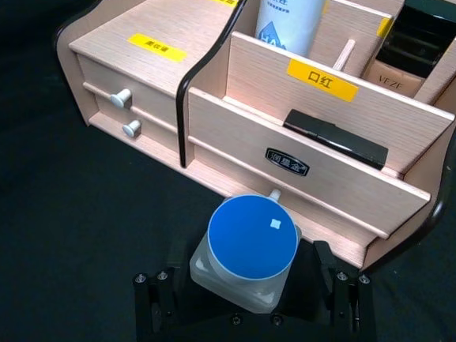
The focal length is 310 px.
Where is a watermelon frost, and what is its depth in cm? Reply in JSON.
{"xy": [249, 249], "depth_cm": 17.8}
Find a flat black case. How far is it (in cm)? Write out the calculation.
Position in the image: (336, 139)
Edge pixels: (287, 116), (386, 160)
Span in pixels = sqrt((386 - 287)^2 + (160 - 116)^2) = 108 px
Physical span: about 7.6 cm
Depth = focal length * physical span / span in pixels = 310 * 7.6 / 108 = 21.8 cm
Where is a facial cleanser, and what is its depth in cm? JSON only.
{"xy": [292, 3], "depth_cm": 19.9}
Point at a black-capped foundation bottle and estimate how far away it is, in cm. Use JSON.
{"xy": [415, 38], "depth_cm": 19.7}
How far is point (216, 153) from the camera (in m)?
0.246
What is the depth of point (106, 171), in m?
0.263
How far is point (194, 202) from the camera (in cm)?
25.3
